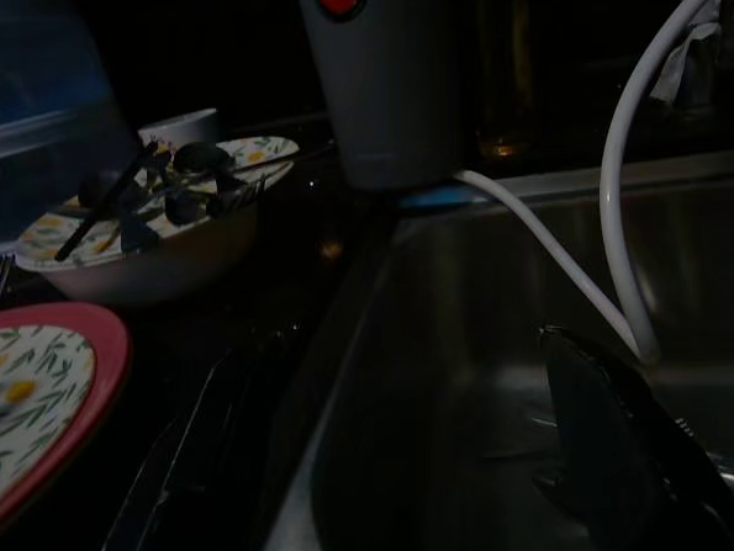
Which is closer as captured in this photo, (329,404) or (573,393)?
(573,393)

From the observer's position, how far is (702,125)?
1.269ft

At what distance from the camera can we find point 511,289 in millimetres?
415

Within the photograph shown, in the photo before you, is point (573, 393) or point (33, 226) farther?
point (33, 226)

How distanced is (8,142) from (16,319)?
0.235 m

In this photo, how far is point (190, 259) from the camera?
281mm

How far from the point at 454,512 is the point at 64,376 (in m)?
0.278

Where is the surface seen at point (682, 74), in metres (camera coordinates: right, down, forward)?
(0.244, -0.156, 0.380)

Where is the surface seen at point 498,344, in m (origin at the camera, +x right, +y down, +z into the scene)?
(0.117, 0.061, 0.440)

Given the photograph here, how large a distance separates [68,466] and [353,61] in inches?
12.54

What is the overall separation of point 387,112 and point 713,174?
0.828 ft

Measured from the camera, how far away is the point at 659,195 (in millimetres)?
380

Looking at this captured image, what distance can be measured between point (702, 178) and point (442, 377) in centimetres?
25.5

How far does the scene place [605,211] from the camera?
0.873 feet

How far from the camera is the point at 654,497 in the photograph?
0.067 m

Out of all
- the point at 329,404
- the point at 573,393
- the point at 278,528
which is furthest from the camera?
the point at 329,404

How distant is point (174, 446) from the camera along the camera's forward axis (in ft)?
0.235

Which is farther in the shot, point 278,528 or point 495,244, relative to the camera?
point 495,244

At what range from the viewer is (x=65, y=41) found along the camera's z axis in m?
0.486

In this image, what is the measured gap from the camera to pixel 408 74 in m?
0.375

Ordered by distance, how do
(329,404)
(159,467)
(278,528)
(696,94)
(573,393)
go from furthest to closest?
(696,94) → (329,404) → (278,528) → (573,393) → (159,467)

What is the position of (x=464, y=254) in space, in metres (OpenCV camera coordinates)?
(0.080, -0.017, 0.409)

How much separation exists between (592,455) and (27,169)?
512mm
